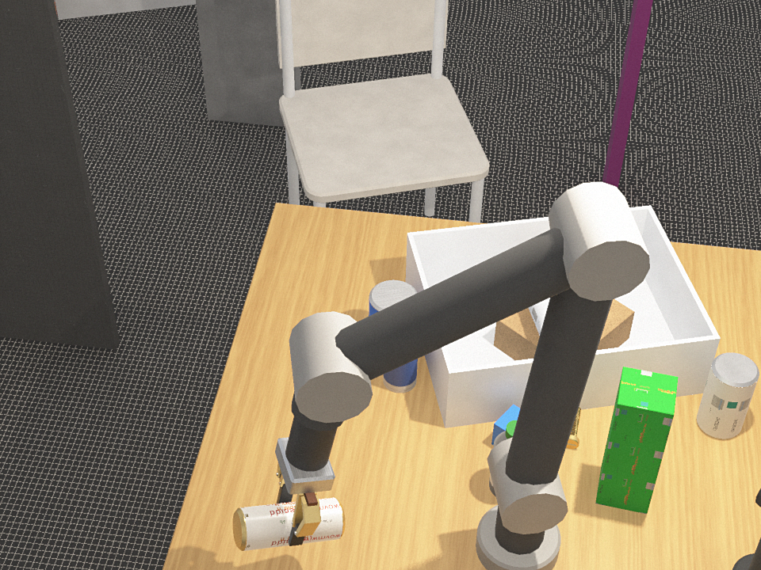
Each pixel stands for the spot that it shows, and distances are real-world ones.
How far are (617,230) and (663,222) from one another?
90.48 inches

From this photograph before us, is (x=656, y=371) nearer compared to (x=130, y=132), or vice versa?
(x=656, y=371)

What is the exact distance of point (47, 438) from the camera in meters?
2.88

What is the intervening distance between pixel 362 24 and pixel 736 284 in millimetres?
1309

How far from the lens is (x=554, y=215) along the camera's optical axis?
51.18 inches

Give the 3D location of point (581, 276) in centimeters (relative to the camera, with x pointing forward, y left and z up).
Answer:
(125.7, -20.3, 0.8)

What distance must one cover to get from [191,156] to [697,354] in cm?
216.3

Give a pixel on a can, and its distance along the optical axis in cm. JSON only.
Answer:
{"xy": [727, 395], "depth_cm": 174.1}

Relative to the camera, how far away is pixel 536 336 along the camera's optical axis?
1.87m

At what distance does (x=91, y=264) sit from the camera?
2.89 meters

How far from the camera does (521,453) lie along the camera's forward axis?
1.49 meters

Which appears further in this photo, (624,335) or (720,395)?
(624,335)

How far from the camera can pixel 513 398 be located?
179.9 cm

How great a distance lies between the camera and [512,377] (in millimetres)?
1765

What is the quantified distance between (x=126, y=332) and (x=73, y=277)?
0.860 ft

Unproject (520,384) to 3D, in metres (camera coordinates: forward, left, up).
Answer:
(1.780, -0.200, -0.142)

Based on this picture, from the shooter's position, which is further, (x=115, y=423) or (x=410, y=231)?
(x=115, y=423)

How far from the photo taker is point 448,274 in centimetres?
201.6
